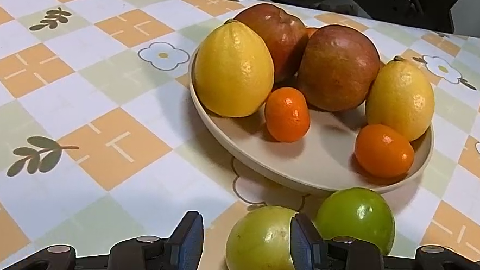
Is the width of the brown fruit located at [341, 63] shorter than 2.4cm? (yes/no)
No
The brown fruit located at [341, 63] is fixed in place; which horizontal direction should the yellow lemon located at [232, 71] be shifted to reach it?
Right
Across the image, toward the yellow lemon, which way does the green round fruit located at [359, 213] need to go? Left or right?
Left
